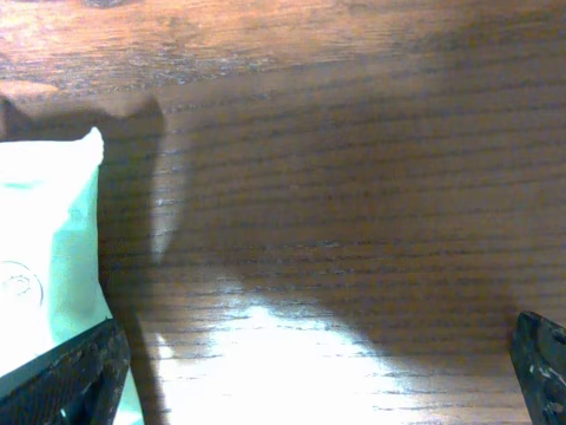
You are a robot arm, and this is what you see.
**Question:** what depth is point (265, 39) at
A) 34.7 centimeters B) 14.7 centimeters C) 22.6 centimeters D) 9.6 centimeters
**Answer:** D

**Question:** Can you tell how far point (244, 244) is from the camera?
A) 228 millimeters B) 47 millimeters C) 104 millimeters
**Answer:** C

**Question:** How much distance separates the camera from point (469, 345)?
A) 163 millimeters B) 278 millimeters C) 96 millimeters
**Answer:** C

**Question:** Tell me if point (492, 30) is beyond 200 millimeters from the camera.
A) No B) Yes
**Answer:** A

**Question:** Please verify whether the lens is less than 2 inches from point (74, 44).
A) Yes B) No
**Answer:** B

